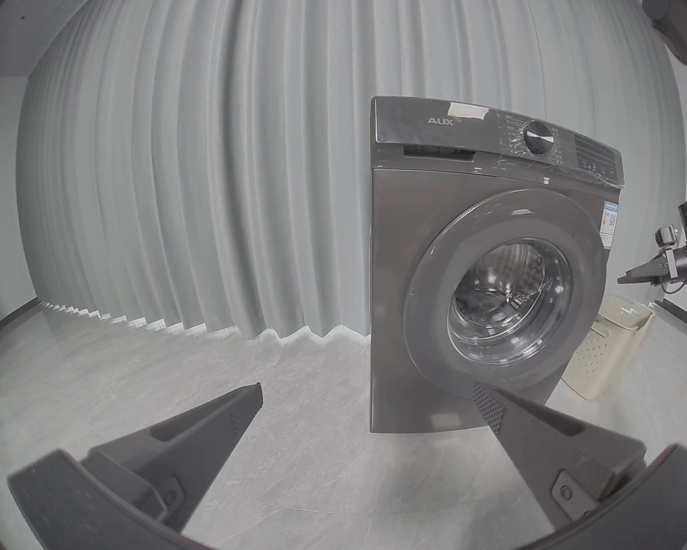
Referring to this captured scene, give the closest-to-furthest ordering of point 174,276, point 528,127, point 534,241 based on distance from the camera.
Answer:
point 528,127
point 534,241
point 174,276

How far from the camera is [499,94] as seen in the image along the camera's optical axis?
60.1 centimetres

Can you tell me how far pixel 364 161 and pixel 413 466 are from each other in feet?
3.261

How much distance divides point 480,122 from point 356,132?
55.6cm

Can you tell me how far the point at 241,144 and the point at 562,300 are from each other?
3.853 ft

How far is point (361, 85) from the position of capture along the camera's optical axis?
66.6cm

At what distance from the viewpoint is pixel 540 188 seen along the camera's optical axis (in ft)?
0.977

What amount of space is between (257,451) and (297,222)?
0.826m

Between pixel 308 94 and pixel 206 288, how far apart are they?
0.983 meters

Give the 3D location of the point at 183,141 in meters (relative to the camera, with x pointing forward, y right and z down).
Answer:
(0.778, -0.711, -0.575)

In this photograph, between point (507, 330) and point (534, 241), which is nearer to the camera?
point (534, 241)

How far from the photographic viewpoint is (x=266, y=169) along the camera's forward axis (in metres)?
0.820

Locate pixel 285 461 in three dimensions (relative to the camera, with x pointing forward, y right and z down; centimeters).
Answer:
(52.4, -17.8, 53.3)

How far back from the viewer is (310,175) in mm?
810

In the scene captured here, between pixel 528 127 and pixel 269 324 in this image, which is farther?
pixel 269 324

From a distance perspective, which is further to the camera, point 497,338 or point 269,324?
point 269,324

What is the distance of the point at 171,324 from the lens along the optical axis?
1.155 m

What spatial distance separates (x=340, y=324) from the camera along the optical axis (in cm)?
110.9

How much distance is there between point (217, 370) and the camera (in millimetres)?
873

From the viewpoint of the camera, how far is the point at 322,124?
768mm

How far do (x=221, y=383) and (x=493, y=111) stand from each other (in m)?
1.167

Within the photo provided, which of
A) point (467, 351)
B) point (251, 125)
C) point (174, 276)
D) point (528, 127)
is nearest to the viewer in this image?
point (528, 127)

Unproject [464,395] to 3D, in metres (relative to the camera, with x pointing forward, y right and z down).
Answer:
(0.492, 0.313, 0.319)
